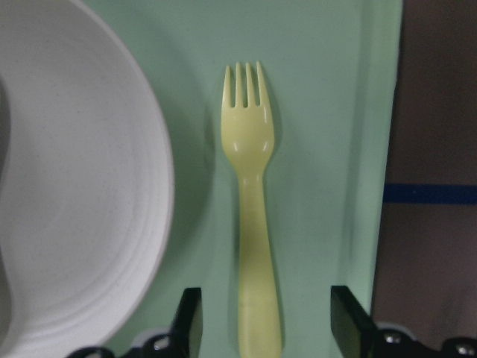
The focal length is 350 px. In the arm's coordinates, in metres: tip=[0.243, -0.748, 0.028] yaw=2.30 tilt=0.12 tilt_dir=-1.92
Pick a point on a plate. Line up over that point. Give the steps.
Plate: pixel (86, 189)
Where the gripper would land: (265, 293)
Offset right in the picture ≈ -0.092 m
Offset up in the picture ≈ 0.055 m
Picture right, in the arm's axes = (cos(yaw), sin(yaw)) = (cos(2.30), sin(2.30)) = (-0.666, 0.746)
Picture up, in the arm's axes = (-sin(yaw), cos(yaw)) = (-0.746, -0.666)
Move = offset right · picture right + offset up · picture up = -0.092 · (-0.666, 0.746) + 0.055 · (-0.746, -0.666) = (0.020, -0.105) m
Target = tip + move = (0.243, -0.748) + (0.020, -0.105) = (0.263, -0.853) m
Length of the move = √(0.020² + (-0.105)²) = 0.107 m
Already lined up (within 0.02 m)? 0.107 ≥ 0.02, so no
